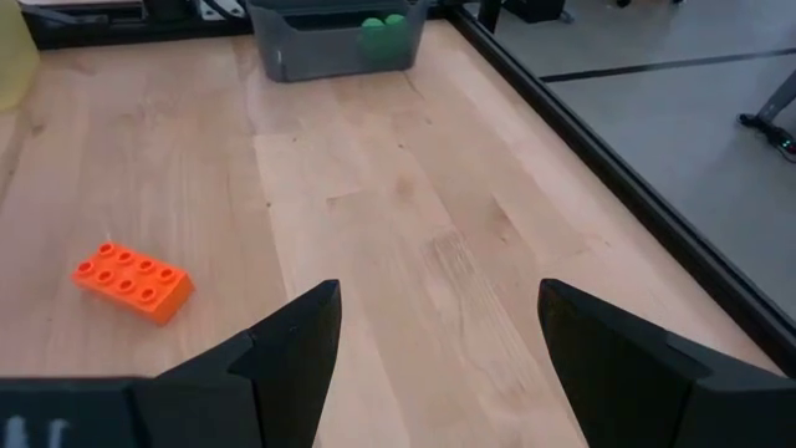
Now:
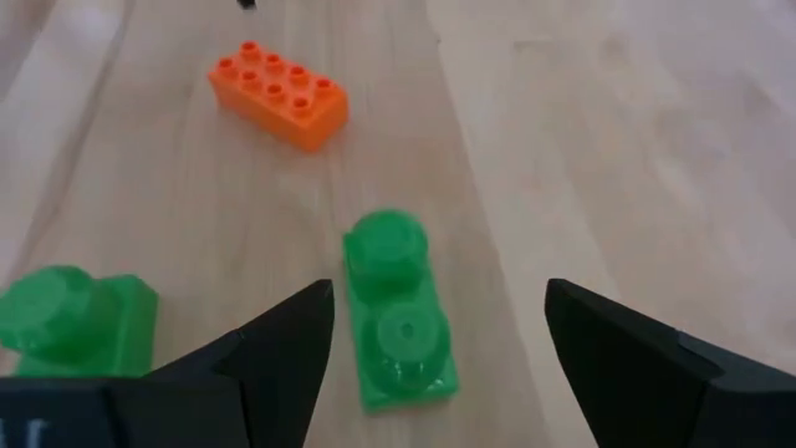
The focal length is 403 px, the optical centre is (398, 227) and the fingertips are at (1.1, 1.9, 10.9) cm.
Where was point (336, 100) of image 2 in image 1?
[177, 283]
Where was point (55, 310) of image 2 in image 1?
out of view
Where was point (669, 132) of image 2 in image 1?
[439, 256]
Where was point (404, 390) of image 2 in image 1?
out of view
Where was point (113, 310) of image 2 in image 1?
out of view
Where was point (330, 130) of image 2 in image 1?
[176, 305]
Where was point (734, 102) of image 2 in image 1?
[484, 222]
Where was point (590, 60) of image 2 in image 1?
[385, 202]
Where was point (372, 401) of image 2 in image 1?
out of view
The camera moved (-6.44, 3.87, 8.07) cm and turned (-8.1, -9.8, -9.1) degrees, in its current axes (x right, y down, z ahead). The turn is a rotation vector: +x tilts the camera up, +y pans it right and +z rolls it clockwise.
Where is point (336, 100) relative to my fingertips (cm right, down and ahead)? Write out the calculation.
Match in image 1: (177, 283)
Lens distortion: small
Without the rotation = (177, 283) rotated by (8.1, 9.8, 9.1) degrees = (259, 196)
Disparity in y = 196 − 100 = 96 px
Pixels from centre = 196 − 227 = -31 px
Depth = (focal length × move down − pixels from centre × move ahead) ÷ disparity = (403 × 3.87 − (-31) × 8.07) ÷ 96 = (1559.61 − (-250.17)) ÷ 96 = 1809.78 ÷ 96 = 18.9 cm
Right of the camera = (x − centre x) × depth ÷ focal length = (336 − 398) × 18.9 ÷ 403 = -2.9 cm
Down from the camera = (y − centre y) × depth ÷ focal length = (100 − 227) × 18.9 ÷ 403 = -6.0 cm
From the fingertips = (right, down, depth) − fingertips = (-2.9, -6.0, 18.9) − (1.1, 1.9, 10.9) = (-4.0, -7.9, 8.0) cm
Is that point where the fingertips would close? no
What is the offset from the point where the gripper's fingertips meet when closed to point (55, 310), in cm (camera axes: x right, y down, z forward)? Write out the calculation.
Match in image 1: out of view, so can't triangulate
Depth ≈ 11.2 cm
Right of the camera ≈ -9.7 cm
Down from the camera ≈ 2.3 cm
From the fingertips = (right, down, depth) − fingertips = (-9.7, 2.3, 11.2) − (1.1, 1.9, 10.9) = (-10.8, 0.4, 0.3) cm
Is that point where the fingertips would close? no
